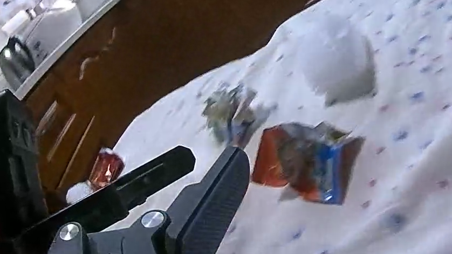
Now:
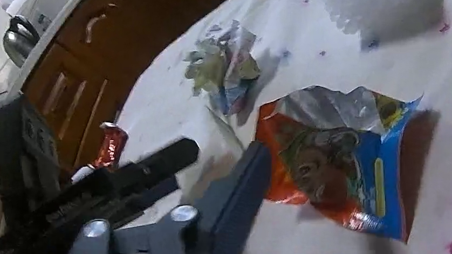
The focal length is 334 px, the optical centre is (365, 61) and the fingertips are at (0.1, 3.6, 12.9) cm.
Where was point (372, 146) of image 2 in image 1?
[326, 152]
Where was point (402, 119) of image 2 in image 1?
[342, 141]
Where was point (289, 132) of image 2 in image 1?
[282, 138]
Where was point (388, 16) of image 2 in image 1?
[342, 87]
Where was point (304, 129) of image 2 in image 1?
[291, 138]
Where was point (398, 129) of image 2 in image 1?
[340, 145]
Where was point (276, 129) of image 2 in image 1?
[275, 136]
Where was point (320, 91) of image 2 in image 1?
[299, 125]
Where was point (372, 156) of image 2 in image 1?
[326, 157]
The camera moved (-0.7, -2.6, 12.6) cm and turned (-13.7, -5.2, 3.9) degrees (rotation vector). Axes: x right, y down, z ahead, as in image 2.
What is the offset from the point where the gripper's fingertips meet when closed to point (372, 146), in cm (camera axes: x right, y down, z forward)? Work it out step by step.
Match in image 1: (326, 152)
Lens distortion: small
Corrected for the turn = (326, 152) rotated by (13.7, 5.2, -3.9) degrees = (361, 71)
Parallax in y = 71 - 146 = -75 px
Pixels from centre = 71 - 61 = 10 px
Depth = (focal length * move down - pixels from centre * move ahead) / parallax = (334 * (-2.6) - 10 * 12.6) / (-75) = (-868.4 - 126) / (-75) = -994.4 / (-75) = 13.3 cm
Right of the camera = (x - centre x) * depth / focal length = (372 - 365) * 13.3 / 334 = 0.3 cm
Down from the camera = (y - centre y) * depth / focal length = (146 - 61) * 13.3 / 334 = 3.4 cm
Offset = (right, down, depth) - fingertips = (0.3, 3.4, 13.3) - (0.1, 3.6, 12.9) = (0.2, -0.2, 0.4) cm
If I closed now, would that point be between the fingertips? yes
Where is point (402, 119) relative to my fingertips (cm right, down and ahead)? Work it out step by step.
Match in image 1: (342, 141)
Lens distortion: small
Corrected for the turn = (342, 141) rotated by (13.7, 5.2, -3.9) degrees = (375, 60)
Parallax in y = 60 - 119 = -59 px
Pixels from centre = 60 - 61 = -1 px
Depth = (focal length * move down - pixels from centre * move ahead) / parallax = (334 * (-2.6) - (-1) * 12.6) / (-59) = (-868.4 - (-12.6)) / (-59) = -855.8 / (-59) = 14.5 cm
Right of the camera = (x - centre x) * depth / focal length = (402 - 365) * 14.5 / 334 = 1.6 cm
Down from the camera = (y - centre y) * depth / focal length = (119 - 61) * 14.5 / 334 = 2.5 cm
Offset = (right, down, depth) - fingertips = (1.6, 2.5, 14.5) - (0.1, 3.6, 12.9) = (1.5, -1.1, 1.6) cm
If I closed now, would that point be between the fingertips? no
